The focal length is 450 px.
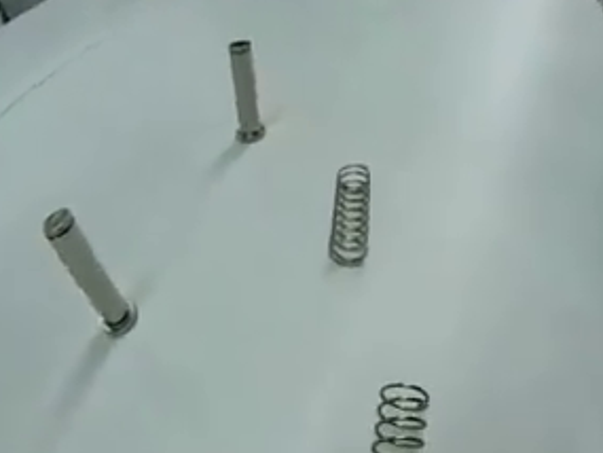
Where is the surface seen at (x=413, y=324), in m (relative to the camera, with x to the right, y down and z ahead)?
(0.041, 0.036, 0.159)

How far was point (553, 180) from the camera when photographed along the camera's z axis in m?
0.21

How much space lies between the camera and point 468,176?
0.719ft

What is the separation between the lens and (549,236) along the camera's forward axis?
18.6 cm

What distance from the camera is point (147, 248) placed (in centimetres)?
20.3

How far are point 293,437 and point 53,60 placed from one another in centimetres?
52.5

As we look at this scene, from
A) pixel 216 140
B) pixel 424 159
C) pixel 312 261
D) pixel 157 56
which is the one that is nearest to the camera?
pixel 312 261

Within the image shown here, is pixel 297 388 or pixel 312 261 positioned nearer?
pixel 297 388

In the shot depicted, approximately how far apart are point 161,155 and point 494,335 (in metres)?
0.20

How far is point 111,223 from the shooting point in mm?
220

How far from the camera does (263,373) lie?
0.15m

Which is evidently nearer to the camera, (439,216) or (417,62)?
(439,216)

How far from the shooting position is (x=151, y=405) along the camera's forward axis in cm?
14.7

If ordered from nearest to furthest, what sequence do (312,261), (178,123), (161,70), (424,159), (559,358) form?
(559,358), (312,261), (424,159), (178,123), (161,70)

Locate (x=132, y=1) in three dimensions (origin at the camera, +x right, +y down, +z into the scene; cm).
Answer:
(-27.8, -36.3, 60.9)

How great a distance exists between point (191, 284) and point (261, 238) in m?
0.04

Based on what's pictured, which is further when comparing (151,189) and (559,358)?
(151,189)

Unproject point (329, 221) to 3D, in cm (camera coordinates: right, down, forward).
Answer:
(1.2, -0.2, 20.2)

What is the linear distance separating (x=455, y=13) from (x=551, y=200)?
1.019 feet

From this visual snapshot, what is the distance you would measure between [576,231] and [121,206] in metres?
0.23

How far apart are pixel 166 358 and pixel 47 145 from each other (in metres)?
0.23

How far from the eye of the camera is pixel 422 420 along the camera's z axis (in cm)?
13.2

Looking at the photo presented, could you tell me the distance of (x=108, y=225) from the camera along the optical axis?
0.22m
